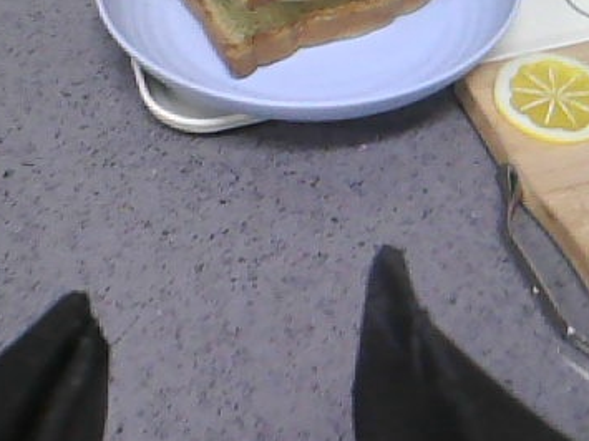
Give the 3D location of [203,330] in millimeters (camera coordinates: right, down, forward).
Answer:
(-39, 46, 344)

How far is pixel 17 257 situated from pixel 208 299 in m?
0.089

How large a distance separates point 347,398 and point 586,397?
0.093m

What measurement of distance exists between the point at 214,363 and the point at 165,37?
0.185 m

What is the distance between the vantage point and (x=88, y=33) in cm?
44.7

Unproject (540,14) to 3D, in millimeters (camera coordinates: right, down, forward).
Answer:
(137, -116, 460)

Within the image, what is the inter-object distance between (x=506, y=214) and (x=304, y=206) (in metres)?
0.091

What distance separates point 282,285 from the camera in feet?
1.174

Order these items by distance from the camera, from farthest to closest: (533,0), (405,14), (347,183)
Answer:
(533,0) → (405,14) → (347,183)

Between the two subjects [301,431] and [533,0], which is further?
[533,0]

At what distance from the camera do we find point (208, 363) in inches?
13.23

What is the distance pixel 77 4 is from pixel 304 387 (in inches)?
10.46

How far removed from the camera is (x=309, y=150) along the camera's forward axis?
0.402 meters

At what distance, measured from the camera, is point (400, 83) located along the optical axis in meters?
0.404

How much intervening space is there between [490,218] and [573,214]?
0.036m

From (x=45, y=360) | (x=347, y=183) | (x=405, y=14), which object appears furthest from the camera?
(x=405, y=14)

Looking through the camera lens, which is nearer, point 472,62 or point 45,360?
point 45,360

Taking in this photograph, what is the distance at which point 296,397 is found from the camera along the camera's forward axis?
12.95 inches

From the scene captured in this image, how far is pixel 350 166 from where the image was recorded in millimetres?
396

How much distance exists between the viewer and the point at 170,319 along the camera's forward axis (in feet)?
1.138

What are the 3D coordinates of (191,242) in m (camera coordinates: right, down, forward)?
(-0.047, 0.010, 0.369)

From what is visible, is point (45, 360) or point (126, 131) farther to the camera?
point (126, 131)

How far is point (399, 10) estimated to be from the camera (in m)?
0.427
